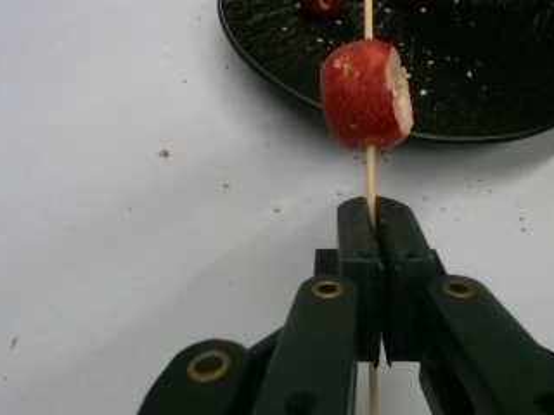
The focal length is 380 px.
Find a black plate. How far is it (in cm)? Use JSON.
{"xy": [501, 56], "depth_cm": 20.8}
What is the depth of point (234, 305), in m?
0.128
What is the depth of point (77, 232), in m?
0.137
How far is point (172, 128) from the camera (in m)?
0.169
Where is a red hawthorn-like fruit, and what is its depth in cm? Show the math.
Pixel: (364, 83)
Edge pixels: (356, 42), (372, 143)
Apparent span = sqrt((372 - 356)**2 + (143 - 42)**2) = 102 px
Real span ~ 2.4 cm
Depth = focal length * real span / apparent span = 380 * 2.4 / 102 = 8.9 cm
